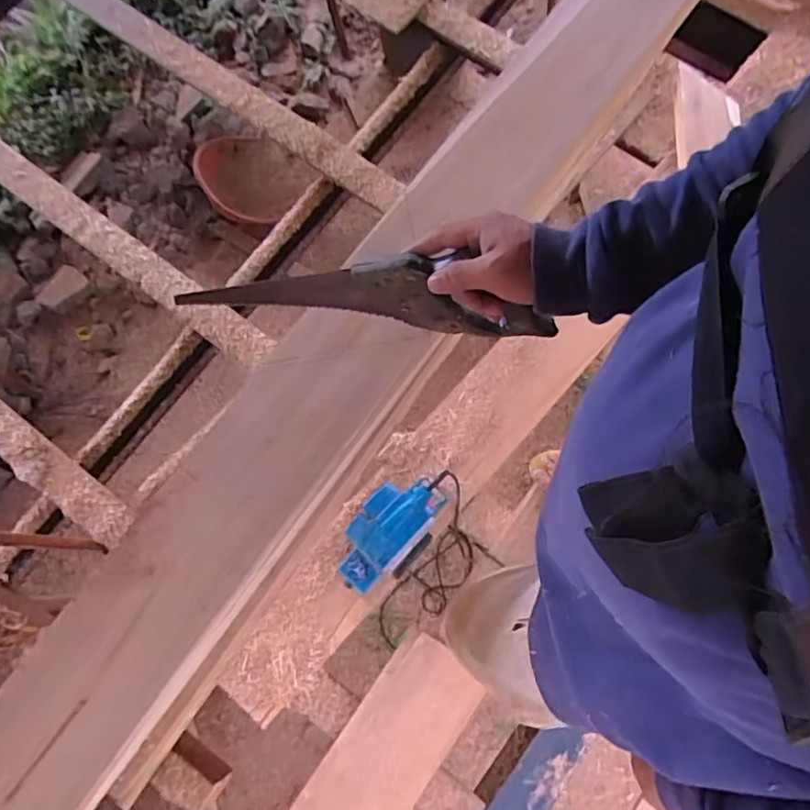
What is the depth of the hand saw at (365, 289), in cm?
55.0
